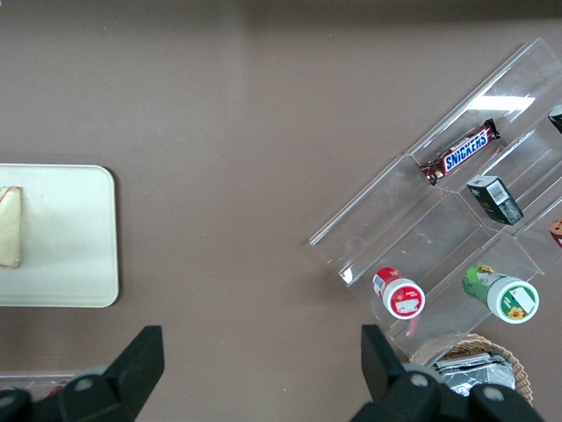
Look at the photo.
the surface at (x=235, y=253) camera range (metres)	0.627
depth to the surface at (x=170, y=86) (metres)	0.595
the surface at (x=260, y=367)–the surface at (x=133, y=323) distance (metres)	0.250
depth reading for the surface at (x=260, y=367) (metres)	0.654
